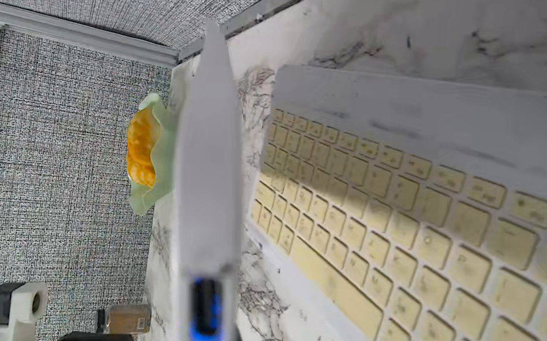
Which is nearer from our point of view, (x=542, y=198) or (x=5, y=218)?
(x=542, y=198)

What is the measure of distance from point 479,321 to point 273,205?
16.2cm

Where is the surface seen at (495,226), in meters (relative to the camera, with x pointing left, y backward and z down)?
(-0.089, -0.163, 0.021)

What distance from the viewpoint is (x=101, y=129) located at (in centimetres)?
74.6

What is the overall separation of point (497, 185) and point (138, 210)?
589 millimetres

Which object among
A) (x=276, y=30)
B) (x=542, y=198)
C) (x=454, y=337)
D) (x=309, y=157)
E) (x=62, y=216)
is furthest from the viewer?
(x=62, y=216)

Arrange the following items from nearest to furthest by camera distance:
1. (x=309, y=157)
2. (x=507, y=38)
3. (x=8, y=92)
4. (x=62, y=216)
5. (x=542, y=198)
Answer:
1. (x=542, y=198)
2. (x=507, y=38)
3. (x=309, y=157)
4. (x=8, y=92)
5. (x=62, y=216)

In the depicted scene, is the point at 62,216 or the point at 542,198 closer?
the point at 542,198

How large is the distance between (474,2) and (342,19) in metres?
0.107

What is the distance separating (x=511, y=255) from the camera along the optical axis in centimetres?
15.7

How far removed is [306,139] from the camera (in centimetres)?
26.8

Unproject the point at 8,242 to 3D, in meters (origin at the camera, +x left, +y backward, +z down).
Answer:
(0.578, -0.666, 0.147)

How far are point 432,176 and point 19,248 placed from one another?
82.1cm

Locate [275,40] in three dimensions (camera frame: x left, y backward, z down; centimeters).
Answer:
(0.1, -38.7, -13.8)

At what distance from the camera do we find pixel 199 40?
657mm

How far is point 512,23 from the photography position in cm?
19.8

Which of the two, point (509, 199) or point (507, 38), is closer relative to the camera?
point (509, 199)

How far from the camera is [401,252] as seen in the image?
19.6 cm

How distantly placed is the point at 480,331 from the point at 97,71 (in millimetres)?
797

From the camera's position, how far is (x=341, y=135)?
9.39 inches

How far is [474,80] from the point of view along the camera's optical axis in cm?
21.1

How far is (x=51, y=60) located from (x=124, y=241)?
42.8cm

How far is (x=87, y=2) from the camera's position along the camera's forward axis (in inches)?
22.07
